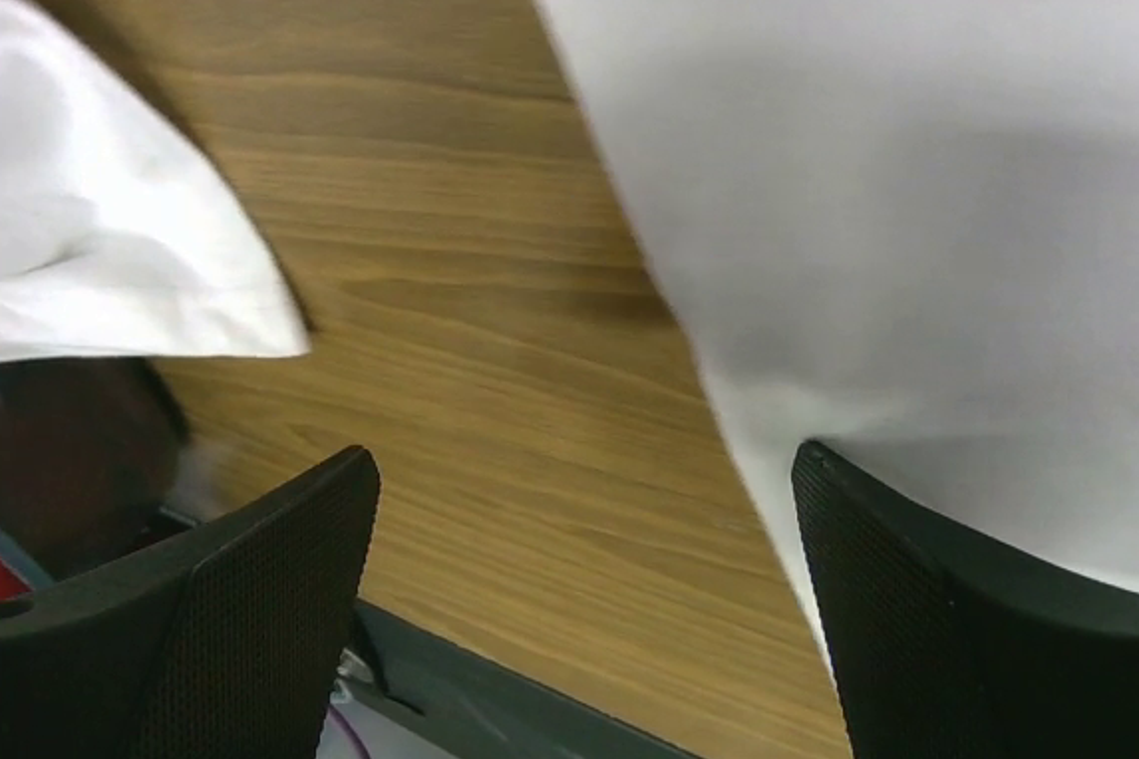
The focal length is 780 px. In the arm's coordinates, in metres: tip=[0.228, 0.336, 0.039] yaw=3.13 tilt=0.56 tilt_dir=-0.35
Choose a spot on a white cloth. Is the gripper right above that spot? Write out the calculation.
White cloth: at (118, 245)
Spot straight below the gripper: (641, 386)
Gap right in the picture ≈ -0.163 m
Gap up in the picture ≈ -0.005 m (measured parallel to the ground, though from here the point appears above the landing spot)
Picture right, in the arm's axes = (cos(yaw), sin(yaw)) = (cos(3.13), sin(3.13)) = (-1.000, 0.012)
Picture up, in the arm's axes = (-sin(yaw), cos(yaw)) = (-0.012, -1.000)
Move = gap right × picture right + gap up × picture up = -0.163 × (-1.000, 0.012) + (-0.005) × (-0.012, -1.000) = (0.163, 0.003) m
Goal = tip + move = (0.228, 0.336) + (0.163, 0.003) = (0.391, 0.339) m
Distance to move = √(0.163² + 0.003²) = 0.163 m
Lined up (within 0.02 m)? 0.163 ≥ 0.02, so no
